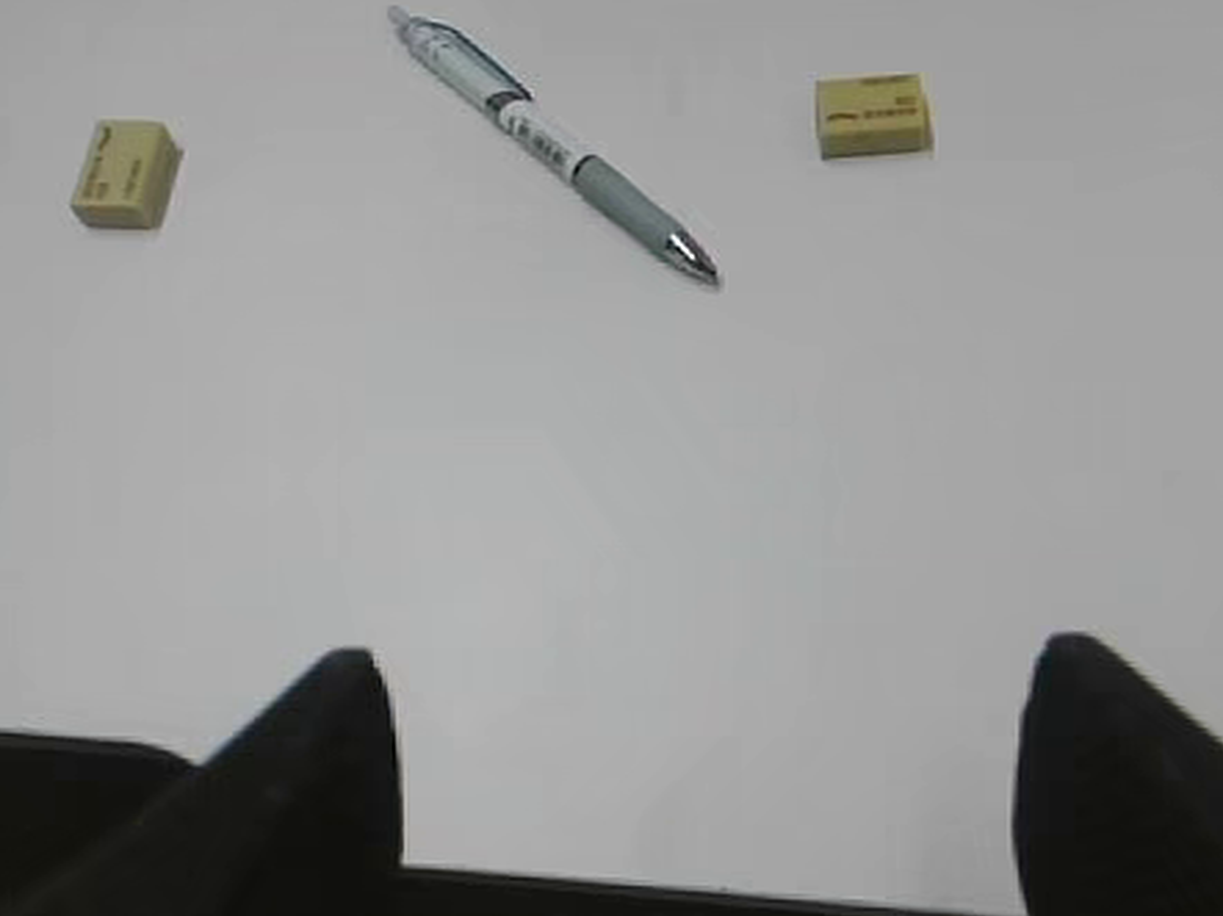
> If a tracker's offset is estimated x minus true x (rightward positive), and it put the estimate on the eraser @ (131, 156) when the truth was the pen @ (438, 45), is the offset negative or positive?
negative
> Which border of the image, left or right, is farther from the eraser @ (131, 156)?
right
